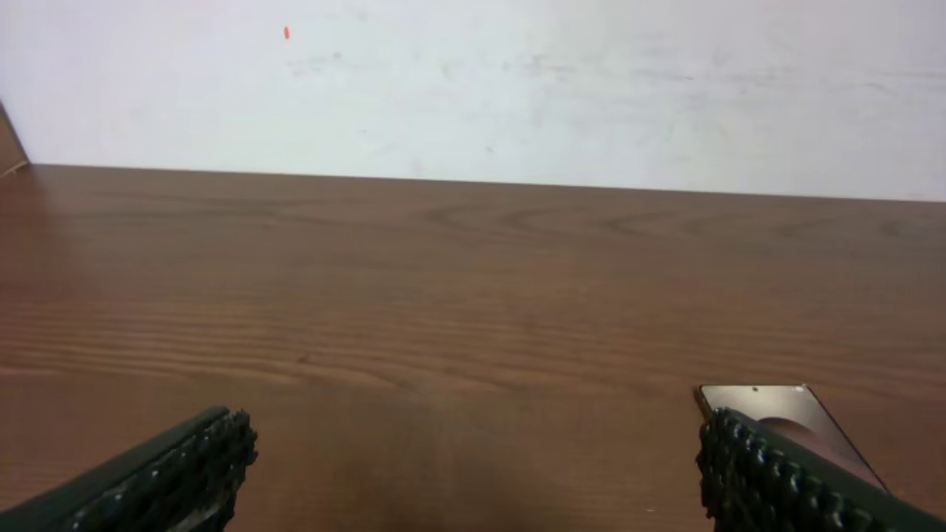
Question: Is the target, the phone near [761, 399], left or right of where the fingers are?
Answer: right

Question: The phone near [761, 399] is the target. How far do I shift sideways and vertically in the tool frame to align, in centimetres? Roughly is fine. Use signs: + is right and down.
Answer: 19, 15

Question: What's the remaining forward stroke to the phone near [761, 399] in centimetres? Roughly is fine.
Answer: 18

